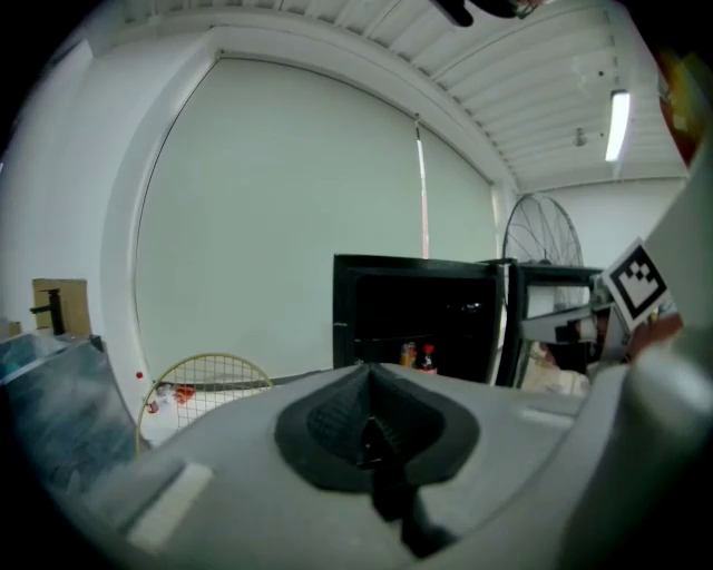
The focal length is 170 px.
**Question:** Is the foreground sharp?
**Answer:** No, parts are blurry

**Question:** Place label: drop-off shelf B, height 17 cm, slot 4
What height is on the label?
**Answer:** The label gives a height of 17 cm.

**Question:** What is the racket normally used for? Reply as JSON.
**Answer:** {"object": "racket", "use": "hitting a ball or shuttlecock in sport"}

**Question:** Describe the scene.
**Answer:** A wide fisheye view shows a room with white walls, a ribbed white ceiling and a large pale panel at the back. A dark open cabinet, like a small fridge, holds a couple of bottles, and its door is swung to the right. A racket stands at the lower left, and the grey gripper fills the foreground.

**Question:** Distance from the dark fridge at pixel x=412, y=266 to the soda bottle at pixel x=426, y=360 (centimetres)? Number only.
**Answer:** 29.9

